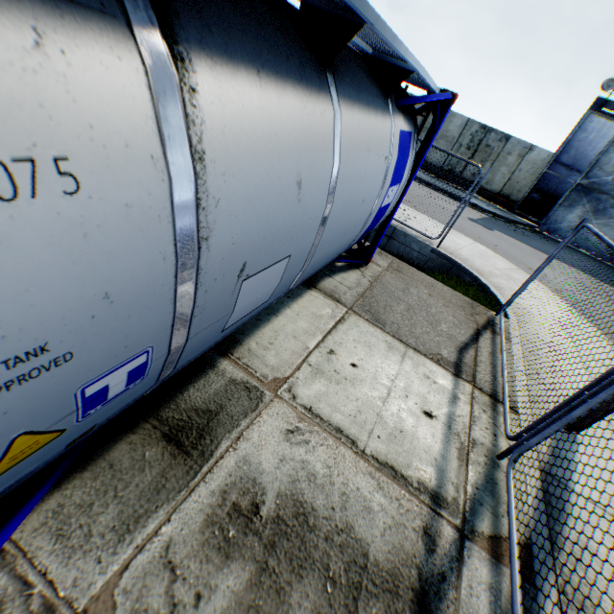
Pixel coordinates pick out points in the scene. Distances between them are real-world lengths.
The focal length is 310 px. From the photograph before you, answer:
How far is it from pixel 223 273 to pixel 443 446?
121 inches

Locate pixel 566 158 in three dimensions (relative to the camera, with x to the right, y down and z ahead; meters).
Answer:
(13.78, -7.87, 16.30)

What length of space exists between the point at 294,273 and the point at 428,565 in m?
2.58

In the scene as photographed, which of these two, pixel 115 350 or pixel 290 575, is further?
pixel 290 575

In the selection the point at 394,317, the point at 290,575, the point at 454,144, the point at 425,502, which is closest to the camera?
the point at 290,575

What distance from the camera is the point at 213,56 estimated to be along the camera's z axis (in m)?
1.25

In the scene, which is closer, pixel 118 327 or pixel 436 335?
pixel 118 327

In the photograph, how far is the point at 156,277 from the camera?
4.17ft

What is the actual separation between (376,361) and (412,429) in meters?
0.96

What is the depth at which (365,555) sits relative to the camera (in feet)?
7.59

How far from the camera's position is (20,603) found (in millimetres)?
1626

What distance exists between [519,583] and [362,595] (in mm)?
1261

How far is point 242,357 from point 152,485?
143 centimetres

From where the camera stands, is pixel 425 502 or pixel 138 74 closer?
pixel 138 74

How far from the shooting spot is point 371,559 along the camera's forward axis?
2.31 meters

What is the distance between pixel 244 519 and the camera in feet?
7.34

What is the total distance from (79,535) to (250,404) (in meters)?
1.46

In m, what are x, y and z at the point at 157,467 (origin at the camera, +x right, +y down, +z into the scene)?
(-1.12, 1.21, 2.31)

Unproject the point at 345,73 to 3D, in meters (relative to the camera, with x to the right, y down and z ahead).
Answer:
(0.31, -1.84, 2.41)

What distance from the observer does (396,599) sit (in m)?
2.18

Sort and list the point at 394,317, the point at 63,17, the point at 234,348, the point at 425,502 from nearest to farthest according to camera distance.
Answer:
the point at 63,17
the point at 425,502
the point at 234,348
the point at 394,317

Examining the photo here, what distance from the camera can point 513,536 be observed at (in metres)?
2.62

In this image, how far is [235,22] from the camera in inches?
54.0
